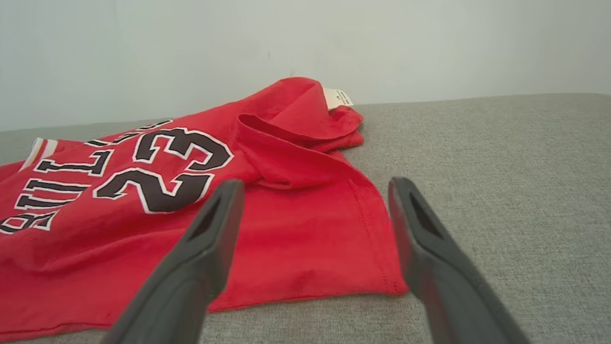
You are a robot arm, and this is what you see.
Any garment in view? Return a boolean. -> true
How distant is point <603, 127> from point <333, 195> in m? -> 0.272 m
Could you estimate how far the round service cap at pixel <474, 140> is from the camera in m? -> round service cap not found
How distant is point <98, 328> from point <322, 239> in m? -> 0.132 m
